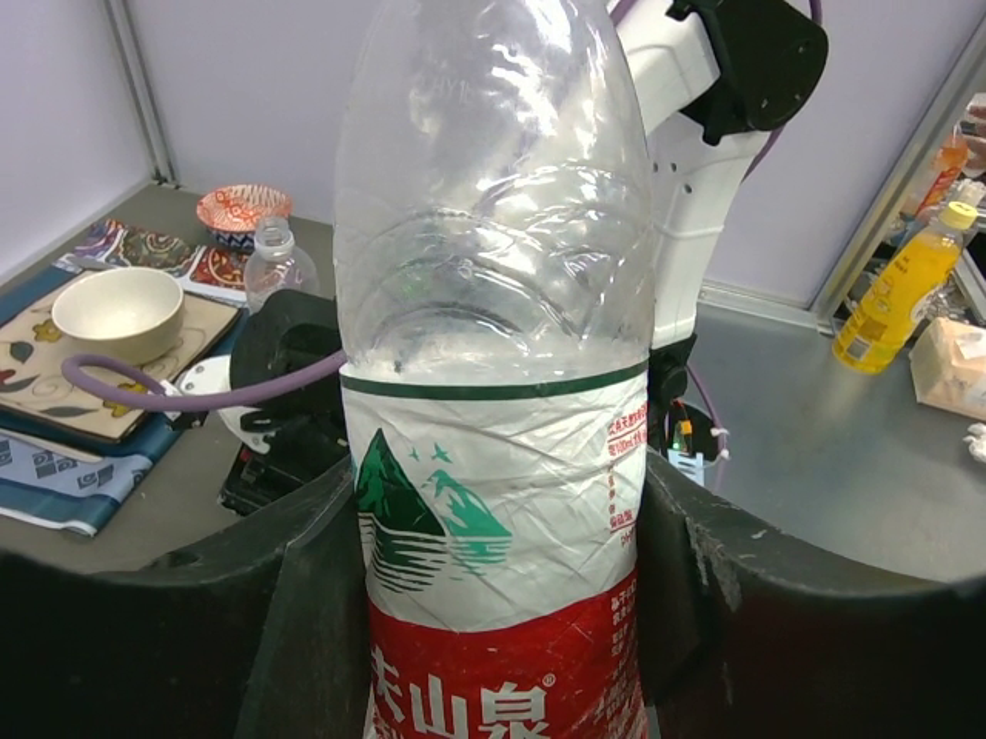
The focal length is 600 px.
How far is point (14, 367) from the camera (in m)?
0.602
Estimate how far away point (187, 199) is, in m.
0.885
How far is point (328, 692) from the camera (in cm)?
9.2
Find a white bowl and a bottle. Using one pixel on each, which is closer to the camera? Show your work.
White bowl: at (125, 314), depth ~ 62.9 cm
Bottle: at (888, 314), depth ~ 70.3 cm
Comparison: 62.9 < 70.3
Closer: white bowl
